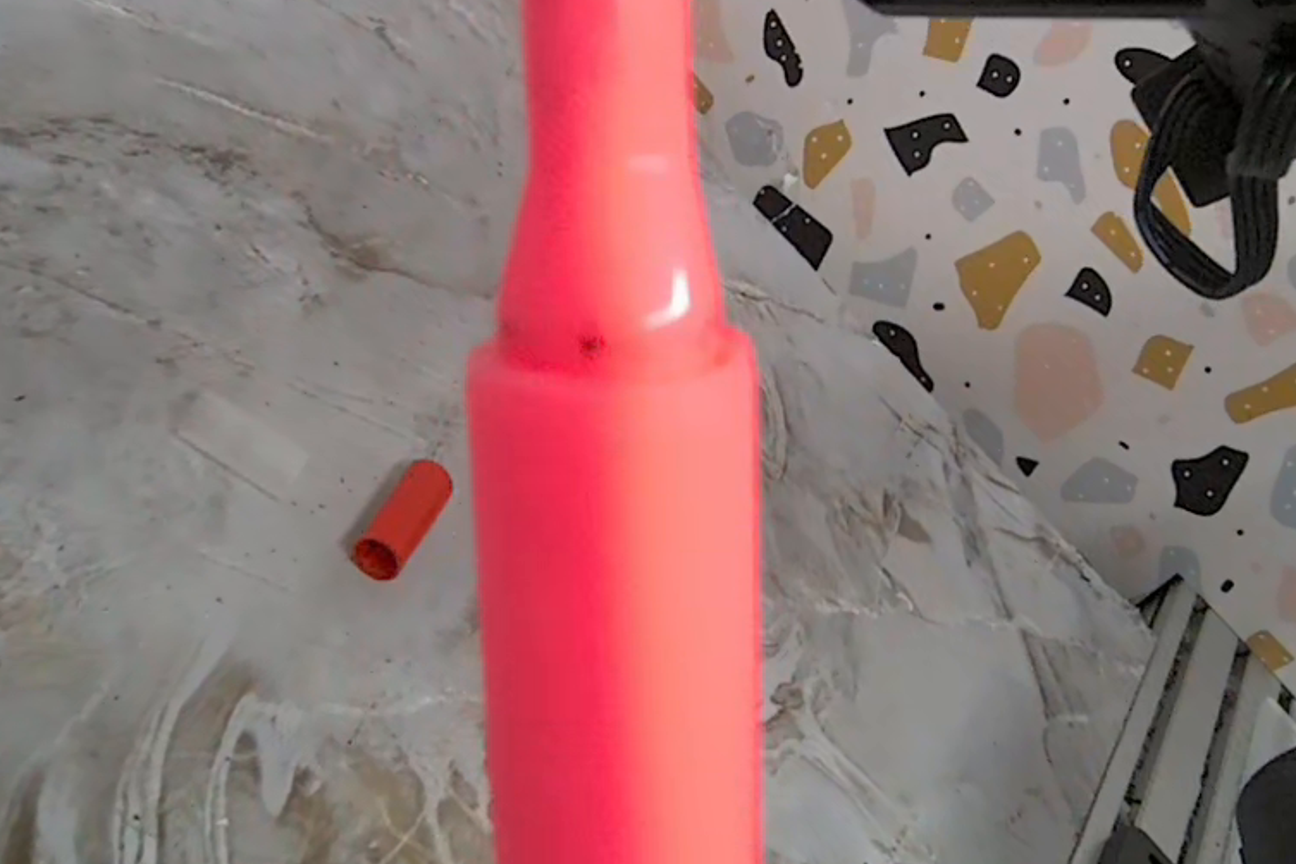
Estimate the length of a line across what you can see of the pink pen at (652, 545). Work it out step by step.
Physical size ≈ 1.4 cm
Endpoints: (481, 551), (757, 542)
Apparent size = sqrt((757 - 481)^2 + (551 - 542)^2) = 276 px
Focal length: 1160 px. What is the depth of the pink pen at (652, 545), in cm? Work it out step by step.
Depth = focal length * physical size / apparent size = 1160 * 1.4 / 276 = 5.9 cm
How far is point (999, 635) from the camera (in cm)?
50.9
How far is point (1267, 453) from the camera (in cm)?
61.3
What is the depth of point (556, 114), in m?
0.055
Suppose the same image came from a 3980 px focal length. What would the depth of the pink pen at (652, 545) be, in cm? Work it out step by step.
Depth = focal length * physical size / apparent size = 3980 * 1.4 / 276 = 20.2 cm
